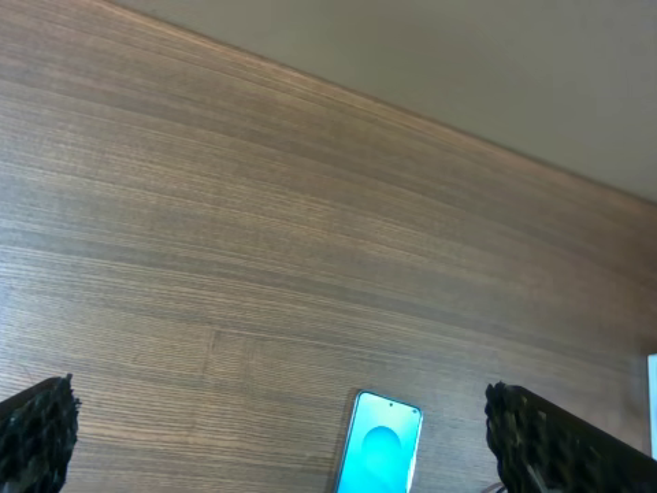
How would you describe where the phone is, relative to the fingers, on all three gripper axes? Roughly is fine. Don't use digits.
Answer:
Right by eight centimetres, down by twenty-nine centimetres, forward by twenty centimetres.
